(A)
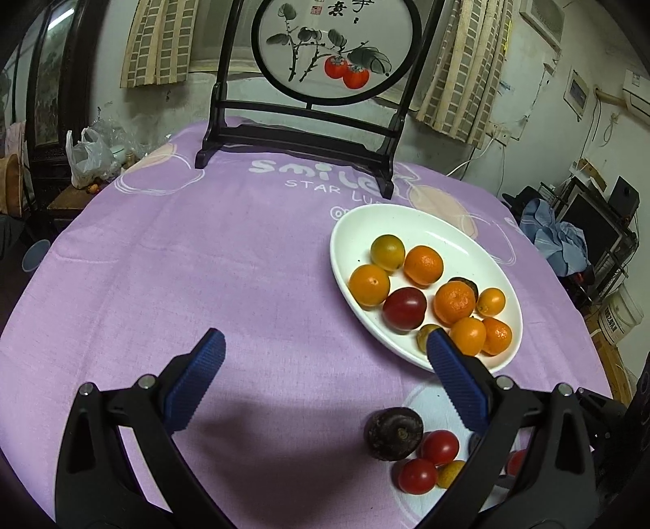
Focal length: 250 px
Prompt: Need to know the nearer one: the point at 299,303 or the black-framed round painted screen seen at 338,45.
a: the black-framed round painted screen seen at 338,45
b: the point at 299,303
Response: b: the point at 299,303

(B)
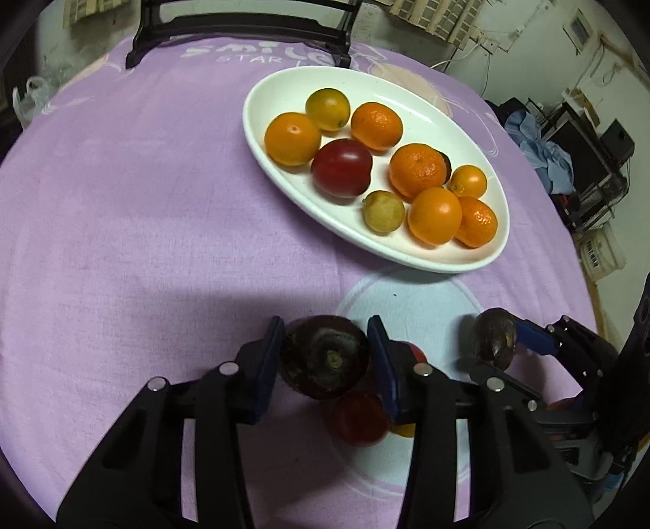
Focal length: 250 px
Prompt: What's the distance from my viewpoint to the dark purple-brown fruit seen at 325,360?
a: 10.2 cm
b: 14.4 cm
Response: a: 10.2 cm

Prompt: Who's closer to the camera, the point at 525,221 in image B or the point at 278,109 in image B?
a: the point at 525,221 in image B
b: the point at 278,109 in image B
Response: b: the point at 278,109 in image B

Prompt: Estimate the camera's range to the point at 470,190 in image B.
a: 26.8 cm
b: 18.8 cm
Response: b: 18.8 cm

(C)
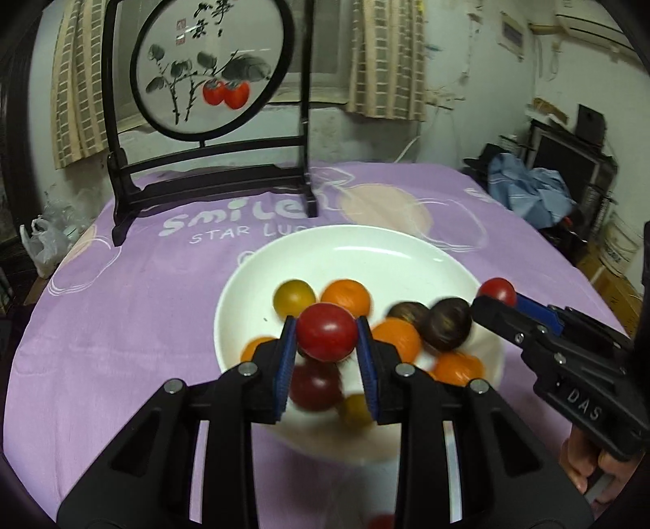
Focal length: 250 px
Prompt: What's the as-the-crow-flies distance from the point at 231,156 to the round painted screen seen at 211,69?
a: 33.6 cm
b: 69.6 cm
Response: b: 69.6 cm

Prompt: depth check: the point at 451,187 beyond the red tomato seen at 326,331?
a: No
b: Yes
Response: b: Yes

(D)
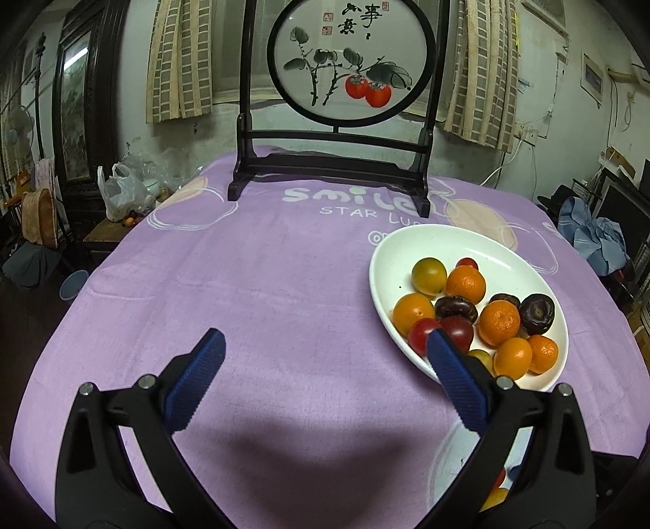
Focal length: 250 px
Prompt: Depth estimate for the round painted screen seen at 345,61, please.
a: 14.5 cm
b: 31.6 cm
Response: b: 31.6 cm

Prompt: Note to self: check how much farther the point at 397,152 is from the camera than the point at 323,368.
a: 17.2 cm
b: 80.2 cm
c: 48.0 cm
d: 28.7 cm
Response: b: 80.2 cm

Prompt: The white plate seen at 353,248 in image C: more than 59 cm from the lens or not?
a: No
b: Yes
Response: a: No

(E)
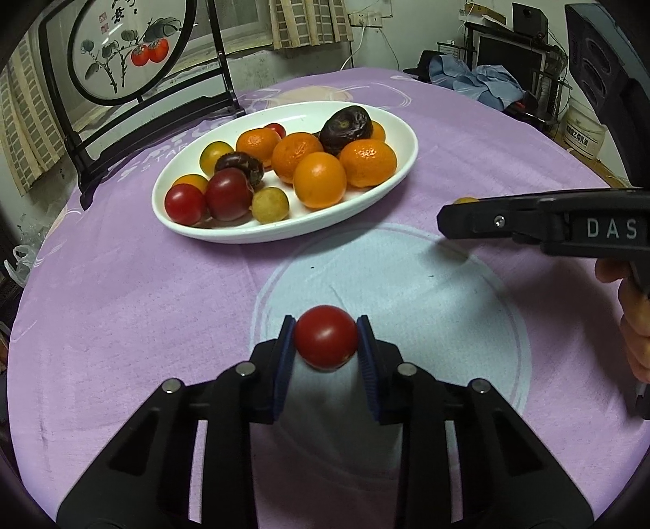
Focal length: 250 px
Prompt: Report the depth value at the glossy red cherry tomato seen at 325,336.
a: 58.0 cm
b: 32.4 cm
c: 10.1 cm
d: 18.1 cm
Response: c: 10.1 cm

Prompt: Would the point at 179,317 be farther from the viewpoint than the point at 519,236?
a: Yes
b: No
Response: a: Yes

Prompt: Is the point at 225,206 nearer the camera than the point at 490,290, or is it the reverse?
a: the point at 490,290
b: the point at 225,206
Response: a: the point at 490,290

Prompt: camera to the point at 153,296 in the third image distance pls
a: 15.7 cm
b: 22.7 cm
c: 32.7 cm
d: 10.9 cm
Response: b: 22.7 cm

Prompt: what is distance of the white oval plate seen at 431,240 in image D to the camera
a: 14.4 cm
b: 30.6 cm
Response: b: 30.6 cm

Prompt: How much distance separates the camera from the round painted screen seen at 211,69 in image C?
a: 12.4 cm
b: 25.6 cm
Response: b: 25.6 cm

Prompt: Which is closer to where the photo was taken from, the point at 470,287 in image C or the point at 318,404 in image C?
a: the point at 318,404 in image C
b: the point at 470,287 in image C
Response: a: the point at 318,404 in image C

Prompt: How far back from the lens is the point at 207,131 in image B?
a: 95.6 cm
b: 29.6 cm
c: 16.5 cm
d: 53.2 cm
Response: c: 16.5 cm

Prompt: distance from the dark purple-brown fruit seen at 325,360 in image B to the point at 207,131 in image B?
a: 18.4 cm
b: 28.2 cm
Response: a: 18.4 cm

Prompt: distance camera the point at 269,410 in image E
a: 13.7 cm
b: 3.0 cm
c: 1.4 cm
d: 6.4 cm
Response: d: 6.4 cm

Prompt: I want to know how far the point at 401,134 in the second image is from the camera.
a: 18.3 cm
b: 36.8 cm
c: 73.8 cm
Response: a: 18.3 cm

